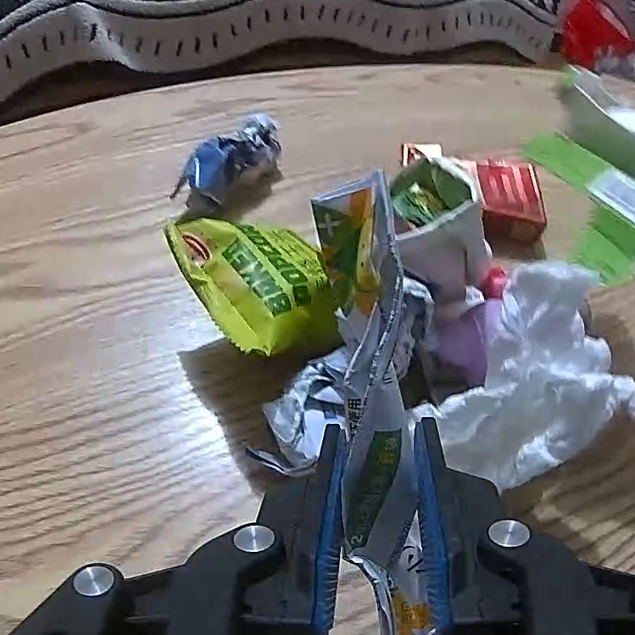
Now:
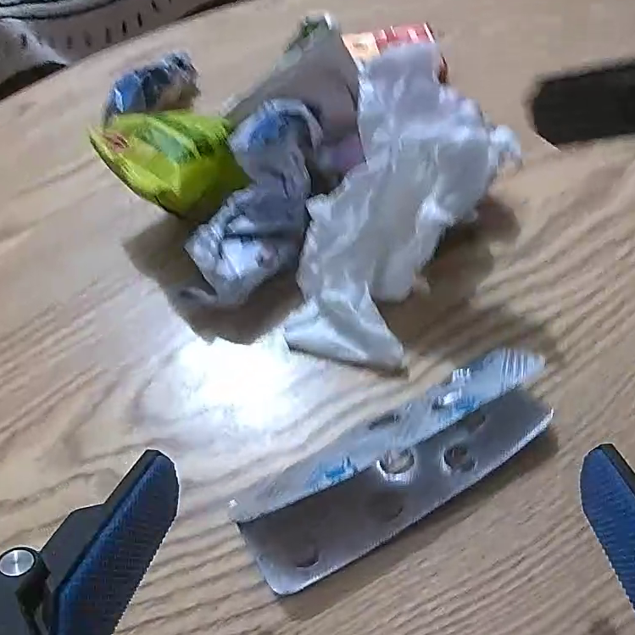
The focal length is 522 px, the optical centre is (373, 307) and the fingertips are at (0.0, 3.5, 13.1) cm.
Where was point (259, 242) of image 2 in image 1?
[343, 418]
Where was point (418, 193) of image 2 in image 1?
[528, 423]
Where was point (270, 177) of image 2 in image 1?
[370, 355]
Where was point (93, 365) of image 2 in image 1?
[136, 499]
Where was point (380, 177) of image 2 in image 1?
[498, 403]
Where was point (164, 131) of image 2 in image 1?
[256, 258]
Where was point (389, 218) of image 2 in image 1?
[492, 439]
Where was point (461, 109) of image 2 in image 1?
[593, 348]
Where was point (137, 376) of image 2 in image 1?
[186, 528]
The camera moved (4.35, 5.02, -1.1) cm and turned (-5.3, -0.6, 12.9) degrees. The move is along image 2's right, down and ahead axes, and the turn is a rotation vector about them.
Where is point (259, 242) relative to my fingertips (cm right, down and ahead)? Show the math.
In image 1: (343, 418)
Lens distortion: small
With the camera's turn undone = (343, 418) rotated by (5.3, 0.6, -12.9) degrees = (369, 372)
Parallax in y = 372 - 242 = 130 px
Pixels from centre = 372 - 307 = 65 px
Depth = (focal length * move down - pixels from centre * move ahead) / parallax = (522 * 5.02 - 65 * (-1.1)) / 130 = (2620.44 - (-71.5)) / 130 = 2691.94 / 130 = 20.7 cm
Right of the camera = (x - centre x) * depth / focal length = (259 - 373) * 20.7 / 522 = -4.5 cm
Down from the camera = (y - centre y) * depth / focal length = (242 - 307) * 20.7 / 522 = -2.6 cm
From the fingertips = (right, down, depth) - fingertips = (-4.5, -2.6, 20.7) - (0.0, 3.5, 13.1) = (-4.5, -6.1, 7.6) cm
If I closed now, would that point be between the fingertips? no
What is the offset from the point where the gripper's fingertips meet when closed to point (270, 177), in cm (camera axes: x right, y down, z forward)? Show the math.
In image 1: (370, 355)
Lens distortion: small
With the camera's turn undone = (370, 355) rotated by (5.3, 0.6, -12.9) degrees = (381, 306)
Parallax in y = 306 - 177 = 129 px
Pixels from centre = 306 - 307 = -1 px
Depth = (focal length * move down - pixels from centre * move ahead) / parallax = (522 * 5.02 - (-1) * (-1.1)) / 129 = (2620.44 - 1.1) / 129 = 2619.34 / 129 = 20.3 cm
Right of the camera ~ -4.1 cm
Down from the camera ~ -5.2 cm
From the fingertips = (right, down, depth) - fingertips = (-4.1, -5.2, 20.3) - (0.0, 3.5, 13.1) = (-4.1, -8.7, 7.2) cm
If I closed now, would that point be between the fingertips? no
